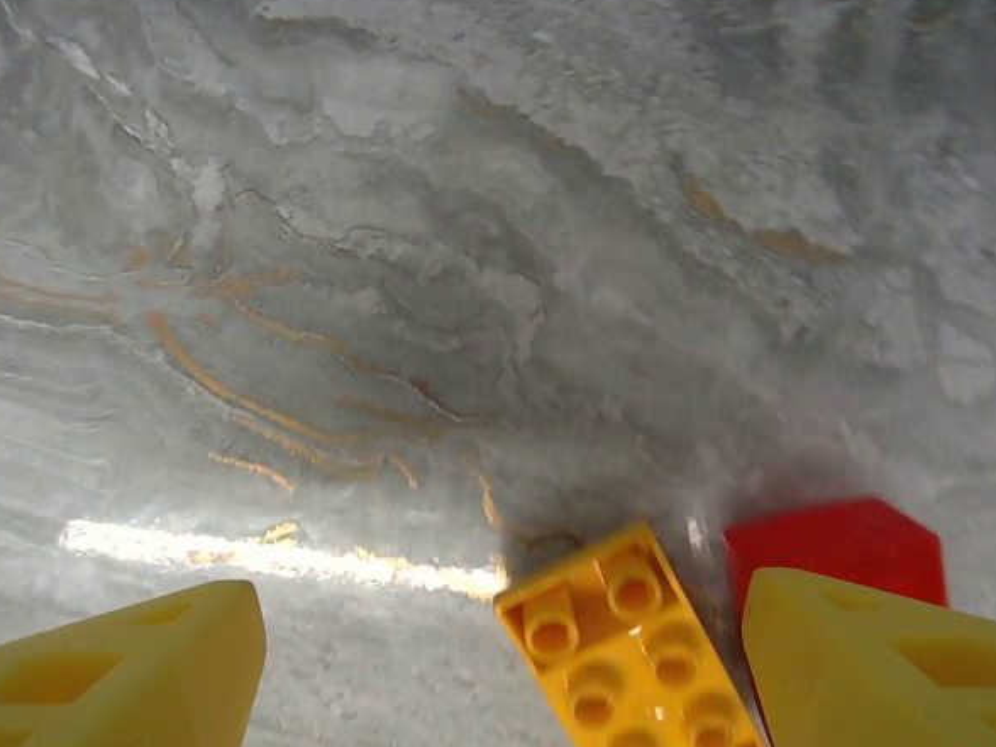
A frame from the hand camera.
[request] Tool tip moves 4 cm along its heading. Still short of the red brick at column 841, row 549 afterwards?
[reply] no
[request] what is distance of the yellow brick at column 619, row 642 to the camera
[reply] 11.8 cm
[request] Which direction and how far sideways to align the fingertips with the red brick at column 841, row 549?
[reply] right 6.1 cm
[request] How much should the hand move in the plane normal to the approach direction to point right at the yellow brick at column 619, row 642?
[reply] right 2.1 cm, then down 2.5 cm
